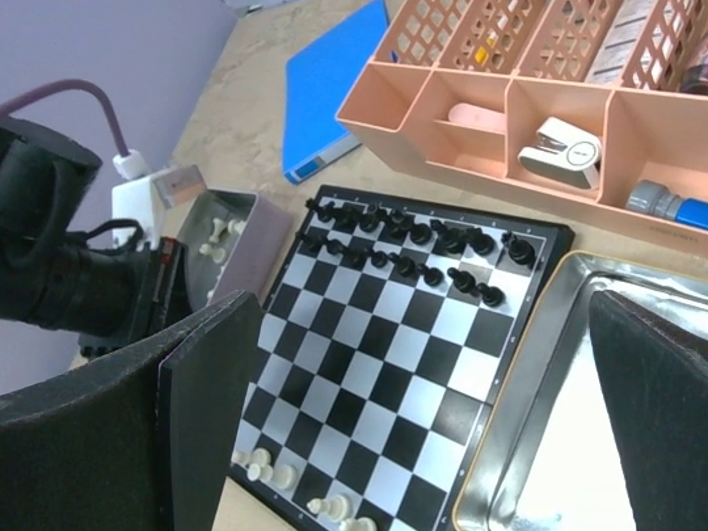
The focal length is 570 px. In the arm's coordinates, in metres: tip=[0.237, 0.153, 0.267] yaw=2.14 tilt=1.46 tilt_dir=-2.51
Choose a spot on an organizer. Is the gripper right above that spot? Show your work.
Organizer: at (485, 45)
Spot straight below the gripper: (653, 458)
Gap right in the image ~ -0.071 m
Gap up in the image ~ 0.375 m
Image right, in the arm's axes = (cos(yaw), sin(yaw)) = (cos(2.14), sin(2.14)) = (-0.539, 0.842)
Image up, in the arm's axes = (-sin(yaw), cos(yaw)) = (-0.842, -0.539)
Move = gap right * image right + gap up * image up = -0.071 * (-0.539, 0.842) + 0.375 * (-0.842, -0.539) = (-0.277, -0.262) m
New position = tip + move = (0.237, 0.153) + (-0.277, -0.262) = (-0.040, -0.109) m
Distance to move = sqrt((-0.277)**2 + (-0.262)**2) = 0.381 m
Lined up (within 0.02 m)? 0.381 >= 0.02, so no
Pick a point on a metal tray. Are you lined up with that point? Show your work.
Metal tray: at (543, 493)
Spot straight below the gripper: (653, 458)
Gap right in the image ~ -0.072 m
Gap up in the image ~ -0.014 m
Image right, in the arm's axes = (cos(yaw), sin(yaw)) = (cos(2.14), sin(2.14)) = (-0.539, 0.842)
Image up, in the arm's axes = (-sin(yaw), cos(yaw)) = (-0.842, -0.539)
Move = gap right * image right + gap up * image up = -0.072 * (-0.539, 0.842) + (-0.014) * (-0.842, -0.539) = (0.051, -0.053) m
New position = tip + move = (0.237, 0.153) + (0.051, -0.053) = (0.288, 0.100) m
Distance to move = sqrt(0.051**2 + (-0.053)**2) = 0.074 m
Lined up (within 0.02 m)? 0.074 >= 0.02, so no
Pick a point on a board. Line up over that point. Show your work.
Board: at (384, 349)
Spot straight below the gripper: (653, 458)
Gap right in the image ~ -0.187 m
Gap up in the image ~ 0.102 m
Image right, in the arm's axes = (cos(yaw), sin(yaw)) = (cos(2.14), sin(2.14)) = (-0.539, 0.842)
Image up, in the arm's axes = (-sin(yaw), cos(yaw)) = (-0.842, -0.539)
Move = gap right * image right + gap up * image up = -0.187 * (-0.539, 0.842) + 0.102 * (-0.842, -0.539) = (0.015, -0.212) m
New position = tip + move = (0.237, 0.153) + (0.015, -0.212) = (0.252, -0.059) m
Distance to move = sqrt(0.015**2 + (-0.212)**2) = 0.213 m
Lined up already (within 0.02 m)? 0.213 >= 0.02, so no
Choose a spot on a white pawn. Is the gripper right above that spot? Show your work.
White pawn: at (362, 523)
Spot straight below the gripper: (653, 458)
Gap right in the image ~ -0.199 m
Gap up in the image ~ -0.026 m
Image right, in the arm's axes = (cos(yaw), sin(yaw)) = (cos(2.14), sin(2.14)) = (-0.539, 0.842)
Image up, in the arm's axes = (-sin(yaw), cos(yaw)) = (-0.842, -0.539)
Move = gap right * image right + gap up * image up = -0.199 * (-0.539, 0.842) + (-0.026) * (-0.842, -0.539) = (0.129, -0.154) m
New position = tip + move = (0.237, 0.153) + (0.129, -0.154) = (0.366, -0.001) m
Distance to move = sqrt(0.129**2 + (-0.154)**2) = 0.201 m
Lined up (within 0.02 m)? 0.201 >= 0.02, so no
